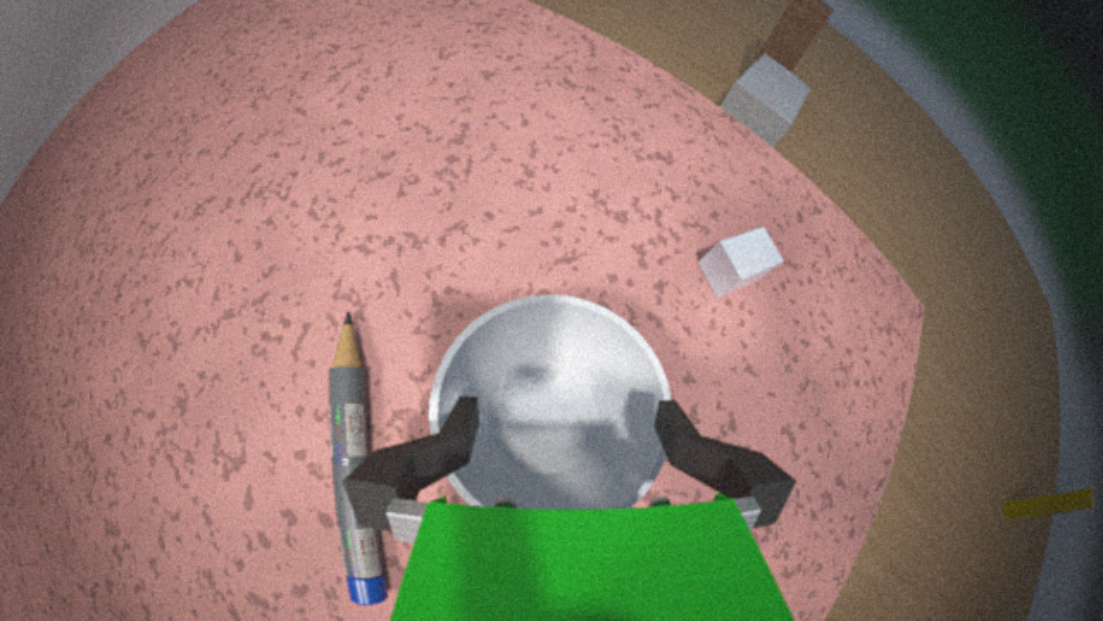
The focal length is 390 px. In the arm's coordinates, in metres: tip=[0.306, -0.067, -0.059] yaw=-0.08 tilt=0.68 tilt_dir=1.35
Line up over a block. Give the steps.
Block: pixel (740, 261)
Going straight down, the gripper lands at: (553, 422)
Gap right in the image ≈ 0.093 m
Gap up in the image ≈ 0.078 m
Image right, in the arm's axes = (cos(yaw), sin(yaw)) = (cos(-0.08), sin(-0.08)) = (0.997, -0.080)
Image up, in the arm's axes = (-sin(yaw), cos(yaw)) = (0.080, 0.997)
Move = gap right × image right + gap up × image up = 0.093 × (0.997, -0.080) + 0.078 × (0.080, 0.997) = (0.099, 0.070) m
Goal = tip + move = (0.306, -0.067) + (0.099, 0.070) = (0.405, 0.003) m
Length of the move = √(0.099² + 0.070²) = 0.121 m
Lined up already (within 0.02 m)? 0.121 ≥ 0.02, so no
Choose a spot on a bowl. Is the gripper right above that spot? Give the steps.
Bowl: pixel (554, 406)
Going straight down, the gripper lands at: (553, 422)
Gap right in the image ≈ 0.000 m
Gap up in the image ≈ 0.007 m
Image right, in the arm's axes = (cos(yaw), sin(yaw)) = (cos(-0.08), sin(-0.08)) = (0.997, -0.080)
Image up, in the arm's axes = (-sin(yaw), cos(yaw)) = (0.080, 0.997)
Move = gap right × image right + gap up × image up = 0.000 × (0.997, -0.080) + 0.007 × (0.080, 0.997) = (0.001, 0.007) m
Goal = tip + move = (0.306, -0.067) + (0.001, 0.007) = (0.307, -0.060) m
Length of the move = √(0.001² + 0.007²) = 0.007 m
Lined up (within 0.02 m)? 0.007 < 0.02, so yes
